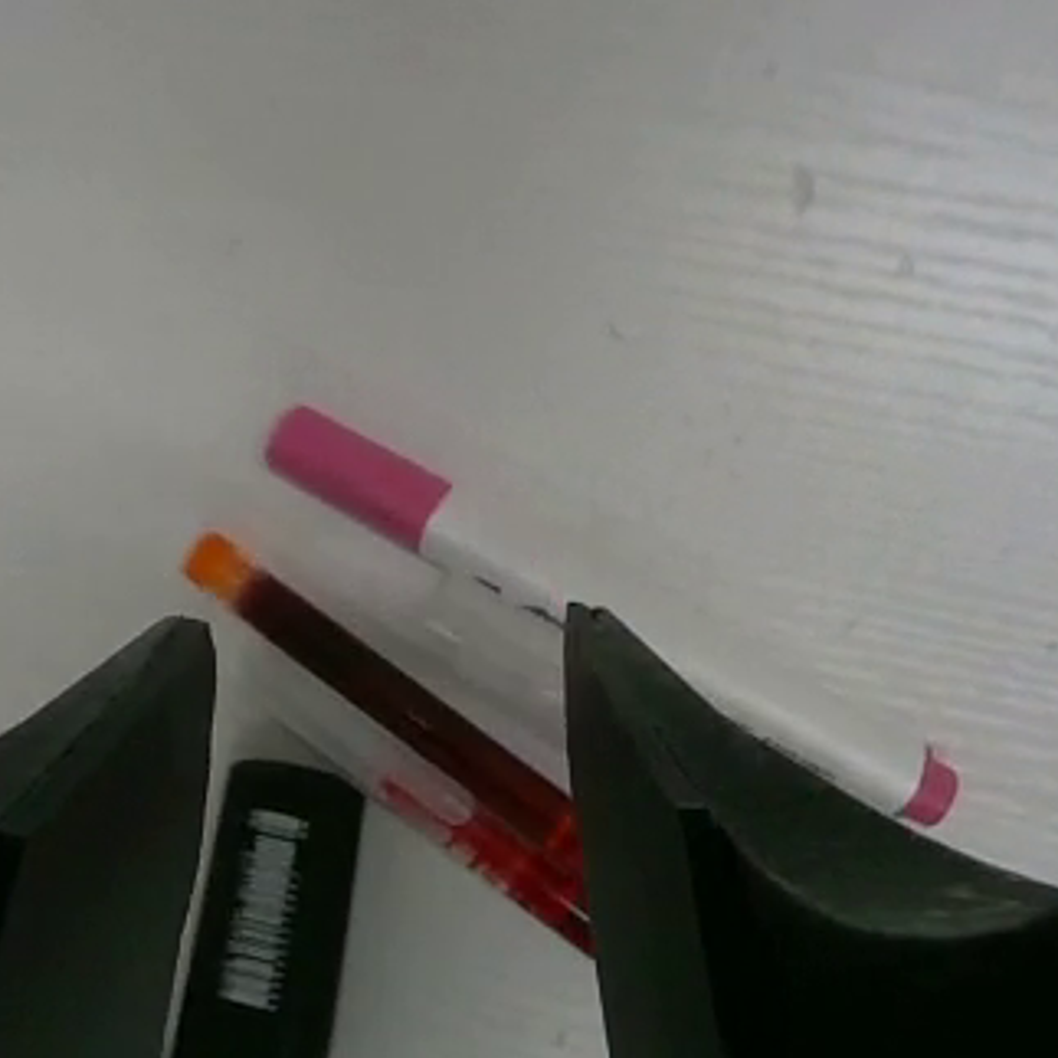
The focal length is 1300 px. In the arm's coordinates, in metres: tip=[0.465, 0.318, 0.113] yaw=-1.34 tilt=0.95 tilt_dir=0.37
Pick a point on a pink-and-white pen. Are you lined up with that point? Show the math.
Pink-and-white pen: pixel (329, 460)
Going straight down, the gripper lands at: (482, 610)
Offset right in the image ≈ -0.025 m
Offset up in the image ≈ 0.025 m
Image right, in the arm's axes = (cos(yaw), sin(yaw)) = (cos(-1.34), sin(-1.34)) = (0.229, -0.973)
Image up, in the arm's axes = (-sin(yaw), cos(yaw)) = (0.973, 0.229)
Move = offset right × image right + offset up × image up = -0.025 × (0.229, -0.973) + 0.025 × (0.973, 0.229) = (0.019, 0.030) m
Goal = tip + move = (0.465, 0.318) + (0.019, 0.030) = (0.484, 0.348) m
Distance to move = √(0.019² + 0.030²) = 0.036 m
Lined up (within 0.02 m)? 0.036 ≥ 0.02, so no
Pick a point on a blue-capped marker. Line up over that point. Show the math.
Blue-capped marker: pixel (276, 905)
Going straight down, the gripper lands at: (482, 610)
Offset right in the image ≈ -0.034 m
Offset up in the image ≈ -0.049 m
Image right, in the arm's axes = (cos(yaw), sin(yaw)) = (cos(-1.34), sin(-1.34)) = (0.229, -0.973)
Image up, in the arm's axes = (-sin(yaw), cos(yaw)) = (0.973, 0.229)
Move = offset right × image right + offset up × image up = -0.034 × (0.229, -0.973) + (-0.049) × (0.973, 0.229) = (-0.055, 0.022) m
Goal = tip + move = (0.465, 0.318) + (-0.055, 0.022) = (0.410, 0.340) m
Distance to move = √((-0.055)² + 0.022²) = 0.059 m
Lined up already (within 0.02 m)? 0.059 ≥ 0.02, so no
